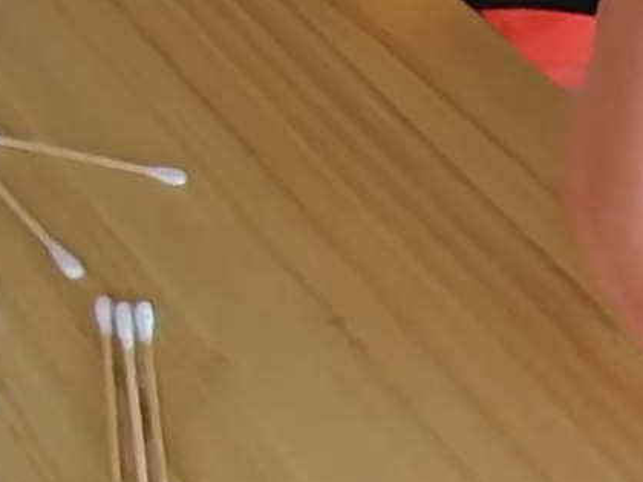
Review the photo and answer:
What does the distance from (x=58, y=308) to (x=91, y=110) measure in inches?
2.52

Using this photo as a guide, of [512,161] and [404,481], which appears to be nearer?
[404,481]

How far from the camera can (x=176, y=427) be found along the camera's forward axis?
283mm

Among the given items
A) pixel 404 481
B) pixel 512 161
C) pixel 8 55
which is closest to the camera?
pixel 404 481

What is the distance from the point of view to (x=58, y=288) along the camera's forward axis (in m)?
0.301

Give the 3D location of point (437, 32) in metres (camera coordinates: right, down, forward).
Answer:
(0.037, -0.066, 0.318)

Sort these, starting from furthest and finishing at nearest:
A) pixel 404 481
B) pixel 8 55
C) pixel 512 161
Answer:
1. pixel 8 55
2. pixel 512 161
3. pixel 404 481

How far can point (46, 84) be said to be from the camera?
0.326 metres

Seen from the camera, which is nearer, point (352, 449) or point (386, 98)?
point (352, 449)

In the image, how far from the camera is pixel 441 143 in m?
0.306

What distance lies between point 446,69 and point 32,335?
14.8 cm

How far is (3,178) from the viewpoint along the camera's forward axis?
31.4cm

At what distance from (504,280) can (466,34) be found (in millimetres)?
83

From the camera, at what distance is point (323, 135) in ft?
1.019

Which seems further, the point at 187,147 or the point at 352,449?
the point at 187,147

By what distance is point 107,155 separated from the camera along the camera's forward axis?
1.032ft

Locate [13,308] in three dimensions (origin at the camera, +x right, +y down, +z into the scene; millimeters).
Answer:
(-90, 19, 303)

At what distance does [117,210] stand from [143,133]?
2.7 centimetres

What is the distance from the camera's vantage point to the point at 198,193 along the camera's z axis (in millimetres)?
306

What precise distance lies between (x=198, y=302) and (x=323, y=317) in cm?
3.7

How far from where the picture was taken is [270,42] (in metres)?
0.322

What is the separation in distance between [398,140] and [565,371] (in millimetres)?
85

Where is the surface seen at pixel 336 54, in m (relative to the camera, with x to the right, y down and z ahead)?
(0.005, -0.059, 0.319)
